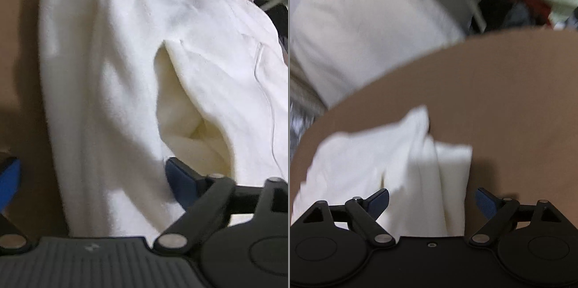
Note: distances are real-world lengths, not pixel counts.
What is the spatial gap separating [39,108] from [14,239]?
108 mm

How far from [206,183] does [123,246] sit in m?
0.064

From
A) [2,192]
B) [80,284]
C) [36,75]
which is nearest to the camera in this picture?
[80,284]

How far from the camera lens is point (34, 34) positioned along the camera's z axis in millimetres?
160

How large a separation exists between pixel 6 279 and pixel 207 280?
1.74 inches

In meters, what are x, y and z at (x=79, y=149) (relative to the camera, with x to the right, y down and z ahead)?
(-0.034, 0.003, 0.145)

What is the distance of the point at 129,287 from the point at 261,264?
0.033 m

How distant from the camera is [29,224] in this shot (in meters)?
0.140

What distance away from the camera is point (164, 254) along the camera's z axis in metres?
0.066

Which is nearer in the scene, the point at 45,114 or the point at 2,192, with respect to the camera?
the point at 2,192

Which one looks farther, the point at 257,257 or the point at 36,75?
the point at 36,75

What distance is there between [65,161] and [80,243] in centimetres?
8.3

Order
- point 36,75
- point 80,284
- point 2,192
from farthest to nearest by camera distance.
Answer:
point 36,75
point 2,192
point 80,284

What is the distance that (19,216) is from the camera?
0.137 m

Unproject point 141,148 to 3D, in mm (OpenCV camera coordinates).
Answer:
(-1, 2, 143)

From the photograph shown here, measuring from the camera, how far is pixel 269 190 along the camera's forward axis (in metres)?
0.096

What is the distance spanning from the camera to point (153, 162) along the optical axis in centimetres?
14.3

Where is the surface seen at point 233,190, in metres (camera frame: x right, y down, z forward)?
(0.036, 0.019, 0.104)

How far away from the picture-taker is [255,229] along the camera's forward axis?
0.071 meters

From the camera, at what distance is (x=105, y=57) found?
0.488ft

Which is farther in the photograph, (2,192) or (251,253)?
(2,192)

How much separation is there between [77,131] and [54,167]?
1.12 inches

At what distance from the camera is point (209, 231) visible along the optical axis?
81mm
